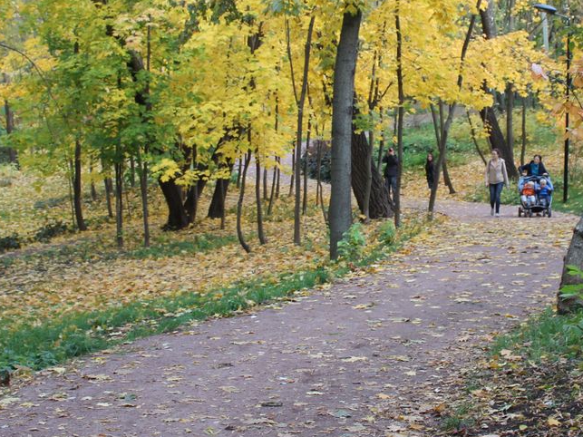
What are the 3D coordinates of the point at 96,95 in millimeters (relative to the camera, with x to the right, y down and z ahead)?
(-4270, -2724, 18823)

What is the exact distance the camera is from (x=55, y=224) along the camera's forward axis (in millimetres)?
26917

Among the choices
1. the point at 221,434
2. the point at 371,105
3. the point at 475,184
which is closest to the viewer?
the point at 221,434

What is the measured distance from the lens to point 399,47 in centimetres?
1716

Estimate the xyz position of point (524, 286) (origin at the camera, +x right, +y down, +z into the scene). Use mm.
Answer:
(3009, 884, 10669)

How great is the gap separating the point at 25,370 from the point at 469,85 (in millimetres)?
14641

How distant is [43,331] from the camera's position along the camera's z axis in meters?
11.0

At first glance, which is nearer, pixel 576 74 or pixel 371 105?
pixel 576 74

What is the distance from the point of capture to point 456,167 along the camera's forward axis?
115 ft

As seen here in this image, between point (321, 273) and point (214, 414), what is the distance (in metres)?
5.57

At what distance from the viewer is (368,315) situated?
31.8 ft

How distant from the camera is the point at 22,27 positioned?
67.2ft

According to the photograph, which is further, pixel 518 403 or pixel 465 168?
pixel 465 168

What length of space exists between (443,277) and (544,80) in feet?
24.4

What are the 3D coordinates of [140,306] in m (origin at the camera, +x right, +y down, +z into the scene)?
(-2.08, 1.21, 11.94)

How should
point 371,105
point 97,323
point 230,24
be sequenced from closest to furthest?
point 97,323, point 230,24, point 371,105

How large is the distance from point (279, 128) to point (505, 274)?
8.96 meters

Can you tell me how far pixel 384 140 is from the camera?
76.3ft

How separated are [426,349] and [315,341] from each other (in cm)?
118

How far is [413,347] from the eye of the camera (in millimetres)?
8184

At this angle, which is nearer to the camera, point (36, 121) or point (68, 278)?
point (68, 278)

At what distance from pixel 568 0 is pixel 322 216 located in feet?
29.4

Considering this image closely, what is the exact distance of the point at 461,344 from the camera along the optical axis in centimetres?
816
